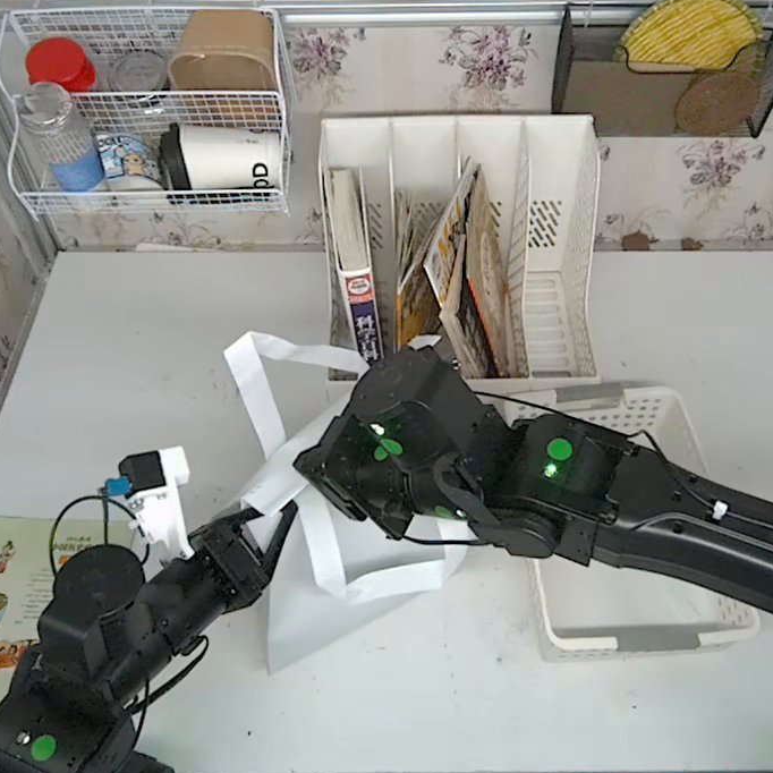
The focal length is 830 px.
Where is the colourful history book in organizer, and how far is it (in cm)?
(483, 316), 94.6 cm
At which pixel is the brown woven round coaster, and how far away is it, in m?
(707, 103), 0.987 m
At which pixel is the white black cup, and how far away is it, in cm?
(190, 158), 93.8 cm
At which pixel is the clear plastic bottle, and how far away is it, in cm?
(61, 146), 92.8 cm
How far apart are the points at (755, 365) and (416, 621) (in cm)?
56.1
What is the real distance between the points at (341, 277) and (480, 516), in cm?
41.1
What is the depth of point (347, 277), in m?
0.863
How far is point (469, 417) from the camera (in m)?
0.516
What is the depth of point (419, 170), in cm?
102.6
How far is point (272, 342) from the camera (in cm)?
67.0
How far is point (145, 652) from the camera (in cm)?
59.1
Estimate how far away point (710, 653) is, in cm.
84.8
